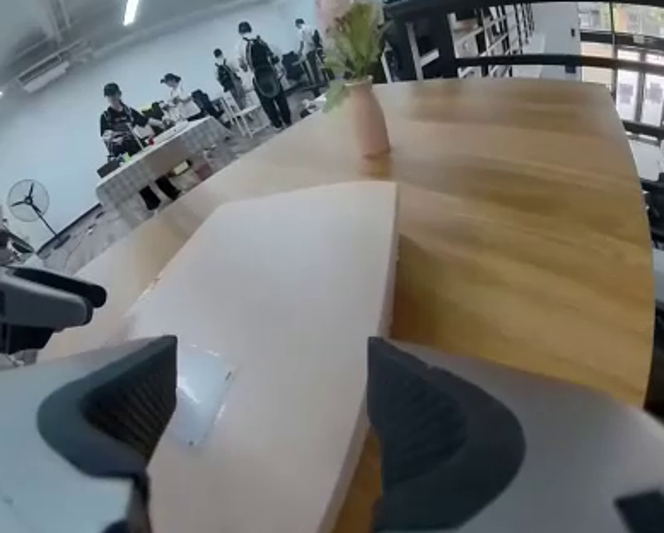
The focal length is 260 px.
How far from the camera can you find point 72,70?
2.322 meters

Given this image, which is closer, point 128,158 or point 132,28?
point 128,158

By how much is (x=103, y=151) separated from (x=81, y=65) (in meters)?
1.845

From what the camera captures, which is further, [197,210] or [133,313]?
[197,210]

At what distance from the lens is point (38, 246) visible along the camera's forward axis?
2947 millimetres

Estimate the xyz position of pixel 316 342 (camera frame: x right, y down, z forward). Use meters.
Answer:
(-0.008, 0.047, 0.159)

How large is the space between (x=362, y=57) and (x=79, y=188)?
5912 mm

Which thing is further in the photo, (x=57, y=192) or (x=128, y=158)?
(x=57, y=192)

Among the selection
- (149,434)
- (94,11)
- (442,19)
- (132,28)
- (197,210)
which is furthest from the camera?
(132,28)

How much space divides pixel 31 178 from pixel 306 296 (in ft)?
20.506

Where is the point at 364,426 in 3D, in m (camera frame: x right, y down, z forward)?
(0.019, 0.083, 0.130)

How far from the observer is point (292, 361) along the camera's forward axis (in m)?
0.153

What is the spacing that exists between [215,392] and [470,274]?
8.80 inches

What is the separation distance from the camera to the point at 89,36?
215.3 centimetres

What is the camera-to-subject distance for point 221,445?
0.408 ft

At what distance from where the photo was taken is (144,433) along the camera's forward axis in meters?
0.062

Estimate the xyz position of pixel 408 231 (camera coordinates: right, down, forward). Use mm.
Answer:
(86, -37, 287)

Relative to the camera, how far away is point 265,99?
3.081m

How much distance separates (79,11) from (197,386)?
5914 millimetres

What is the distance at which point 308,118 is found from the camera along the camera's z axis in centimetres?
71.7

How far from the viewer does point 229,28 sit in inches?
152.24

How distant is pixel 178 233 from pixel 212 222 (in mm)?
196

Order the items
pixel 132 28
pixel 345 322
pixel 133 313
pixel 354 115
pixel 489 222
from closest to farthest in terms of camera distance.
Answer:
pixel 345 322 → pixel 133 313 → pixel 489 222 → pixel 354 115 → pixel 132 28
